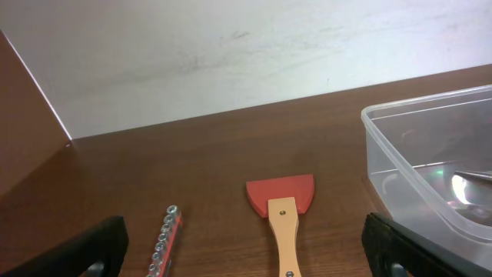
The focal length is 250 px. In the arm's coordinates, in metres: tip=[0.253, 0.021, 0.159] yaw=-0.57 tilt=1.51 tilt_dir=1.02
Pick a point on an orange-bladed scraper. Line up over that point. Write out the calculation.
Orange-bladed scraper: pixel (280, 195)
Going straight down, the gripper lands: below the image
Gap right in the image ≈ 0.014 m
Gap up in the image ≈ 0.185 m
Image right, in the arm's axes = (cos(yaw), sin(yaw)) = (cos(-0.57), sin(-0.57)) = (0.842, -0.540)
Image up, in the arm's axes = (-sin(yaw), cos(yaw)) = (0.540, 0.842)
Move = gap right * image right + gap up * image up = 0.014 * (0.842, -0.540) + 0.185 * (0.540, 0.842) = (0.112, 0.148) m
New position = tip + move = (0.253, 0.021) + (0.112, 0.148) = (0.365, 0.169) m
Distance to move = sqrt(0.112^2 + 0.148^2) = 0.186 m
Lined up before the move (within 0.02 m)? 0.186 >= 0.02, so no
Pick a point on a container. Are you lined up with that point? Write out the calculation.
Container: pixel (429, 131)
Going straight down, the gripper lands: below the image
Gap right in the image ≈ 0.206 m
Gap up in the image ≈ 0.205 m
Image right, in the arm's axes = (cos(yaw), sin(yaw)) = (cos(-0.57), sin(-0.57)) = (0.842, -0.540)
Image up, in the arm's axes = (-sin(yaw), cos(yaw)) = (0.540, 0.842)
Move = gap right * image right + gap up * image up = 0.206 * (0.842, -0.540) + 0.205 * (0.540, 0.842) = (0.284, 0.061) m
New position = tip + move = (0.253, 0.021) + (0.284, 0.061) = (0.537, 0.082) m
Distance to move = sqrt(0.284^2 + 0.061^2) = 0.290 m
Lined up (within 0.02 m)? 0.290 >= 0.02, so no
